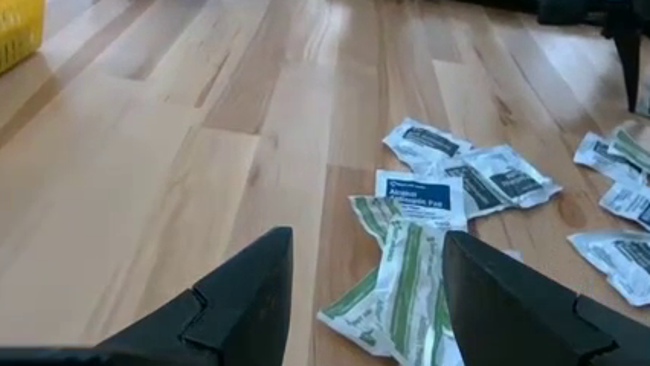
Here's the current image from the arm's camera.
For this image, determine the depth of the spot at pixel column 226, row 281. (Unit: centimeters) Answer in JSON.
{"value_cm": 7.9}
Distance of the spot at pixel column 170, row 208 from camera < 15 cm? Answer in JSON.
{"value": false}
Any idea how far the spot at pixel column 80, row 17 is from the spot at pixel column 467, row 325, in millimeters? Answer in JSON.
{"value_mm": 444}
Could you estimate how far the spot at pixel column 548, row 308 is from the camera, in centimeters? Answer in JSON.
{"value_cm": 7.0}
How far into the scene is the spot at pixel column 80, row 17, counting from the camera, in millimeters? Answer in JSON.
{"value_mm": 427}
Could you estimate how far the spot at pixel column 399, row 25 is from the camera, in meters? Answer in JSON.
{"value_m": 0.529}
